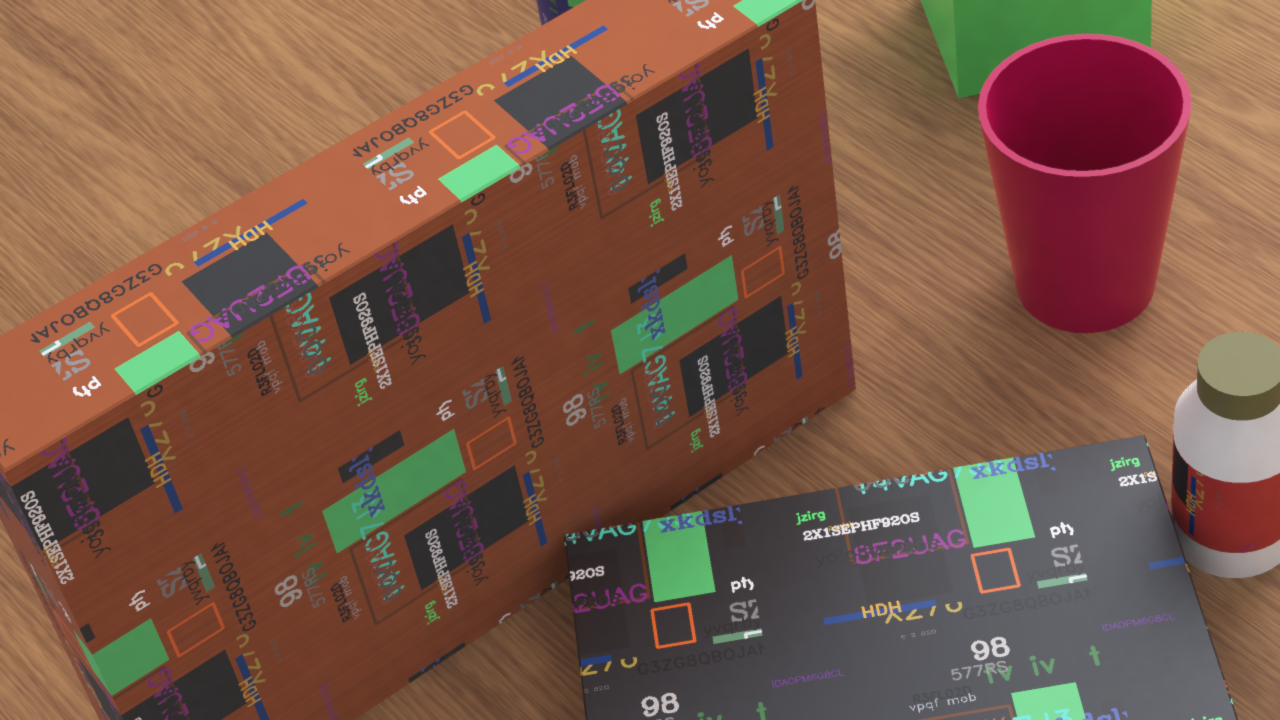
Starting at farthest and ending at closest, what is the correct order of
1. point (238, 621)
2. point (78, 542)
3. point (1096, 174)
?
point (1096, 174) > point (238, 621) > point (78, 542)

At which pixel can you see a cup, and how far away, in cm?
(1094, 217), 99.0 cm

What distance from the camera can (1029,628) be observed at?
36.37 inches

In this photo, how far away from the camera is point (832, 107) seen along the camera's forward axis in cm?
116.0

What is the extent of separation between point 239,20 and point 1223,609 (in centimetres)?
56.6

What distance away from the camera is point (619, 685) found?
93.0cm

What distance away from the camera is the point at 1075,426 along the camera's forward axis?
1.019 m

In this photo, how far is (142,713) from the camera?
35.23 inches

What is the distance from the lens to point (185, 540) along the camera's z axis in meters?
0.860

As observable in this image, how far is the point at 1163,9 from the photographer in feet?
3.857

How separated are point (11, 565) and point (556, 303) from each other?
0.280m

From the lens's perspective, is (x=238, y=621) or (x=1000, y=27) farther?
(x=1000, y=27)

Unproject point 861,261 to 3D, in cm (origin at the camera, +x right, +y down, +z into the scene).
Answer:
(9.3, -4.1, 109.4)

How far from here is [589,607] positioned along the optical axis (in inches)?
37.62

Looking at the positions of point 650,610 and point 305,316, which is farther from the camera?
point 650,610

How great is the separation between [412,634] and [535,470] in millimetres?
77

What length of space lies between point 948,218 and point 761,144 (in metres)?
0.201

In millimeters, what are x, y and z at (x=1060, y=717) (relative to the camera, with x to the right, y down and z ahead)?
(144, 123, 897)
